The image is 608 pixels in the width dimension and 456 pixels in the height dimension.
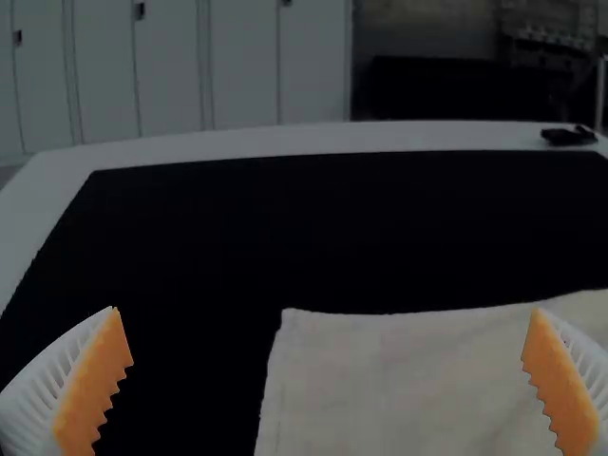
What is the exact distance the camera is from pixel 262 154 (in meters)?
0.908

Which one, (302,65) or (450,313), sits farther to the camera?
(302,65)

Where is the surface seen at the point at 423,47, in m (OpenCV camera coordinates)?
(0.692, -1.436, 3.669)

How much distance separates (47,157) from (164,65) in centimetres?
236.5

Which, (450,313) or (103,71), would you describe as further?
(103,71)

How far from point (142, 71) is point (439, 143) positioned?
8.827 feet

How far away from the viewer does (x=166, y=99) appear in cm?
318.8

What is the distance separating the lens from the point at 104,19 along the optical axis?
2830 millimetres

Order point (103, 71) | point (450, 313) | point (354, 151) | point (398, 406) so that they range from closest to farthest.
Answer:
1. point (398, 406)
2. point (450, 313)
3. point (354, 151)
4. point (103, 71)

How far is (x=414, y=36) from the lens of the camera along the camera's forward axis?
11.871ft

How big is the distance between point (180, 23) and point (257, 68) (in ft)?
2.003

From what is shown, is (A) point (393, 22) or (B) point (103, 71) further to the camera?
(A) point (393, 22)

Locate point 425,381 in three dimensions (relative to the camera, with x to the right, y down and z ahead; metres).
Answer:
(0.071, 0.109, 0.379)

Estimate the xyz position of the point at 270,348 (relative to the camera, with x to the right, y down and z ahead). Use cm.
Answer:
(-5.0, 9.1, 41.9)

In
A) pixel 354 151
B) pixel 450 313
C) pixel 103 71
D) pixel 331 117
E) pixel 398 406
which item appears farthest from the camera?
pixel 331 117

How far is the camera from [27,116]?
300.4 cm

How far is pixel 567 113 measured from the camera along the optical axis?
10.754 ft

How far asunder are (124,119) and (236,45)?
0.896m

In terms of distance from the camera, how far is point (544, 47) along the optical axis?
358.5 centimetres

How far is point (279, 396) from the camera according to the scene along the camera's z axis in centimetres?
36.7

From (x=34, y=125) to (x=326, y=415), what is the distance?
3.537 m

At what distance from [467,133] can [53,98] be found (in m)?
3.027

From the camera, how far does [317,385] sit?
0.379 m
